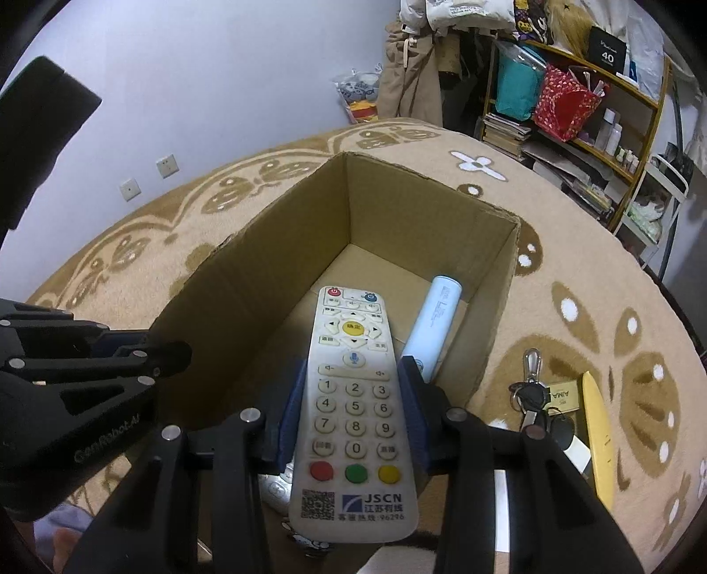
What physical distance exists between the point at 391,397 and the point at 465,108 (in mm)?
1303

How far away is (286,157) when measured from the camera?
0.429 m

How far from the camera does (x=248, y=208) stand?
0.331 metres

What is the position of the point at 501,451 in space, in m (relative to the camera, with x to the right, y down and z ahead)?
(0.044, 0.046, 0.061)

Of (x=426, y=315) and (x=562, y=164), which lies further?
(x=562, y=164)

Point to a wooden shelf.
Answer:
(605, 159)

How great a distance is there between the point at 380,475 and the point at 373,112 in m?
1.290

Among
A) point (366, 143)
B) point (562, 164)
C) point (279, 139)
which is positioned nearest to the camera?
point (366, 143)

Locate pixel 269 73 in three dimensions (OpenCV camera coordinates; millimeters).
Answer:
(-341, -909, 812)

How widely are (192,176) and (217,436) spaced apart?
4.113 feet

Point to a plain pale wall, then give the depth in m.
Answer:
(212,80), 0.717 m

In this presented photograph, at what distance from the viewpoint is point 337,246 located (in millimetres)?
251

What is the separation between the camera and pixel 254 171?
406mm

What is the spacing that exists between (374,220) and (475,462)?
206mm

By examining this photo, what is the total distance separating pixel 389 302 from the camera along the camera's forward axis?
0.772ft

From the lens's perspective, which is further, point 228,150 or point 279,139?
point 279,139

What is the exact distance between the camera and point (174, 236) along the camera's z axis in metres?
0.312

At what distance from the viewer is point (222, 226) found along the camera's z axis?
31.3cm

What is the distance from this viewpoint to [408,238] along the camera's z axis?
8.76 inches
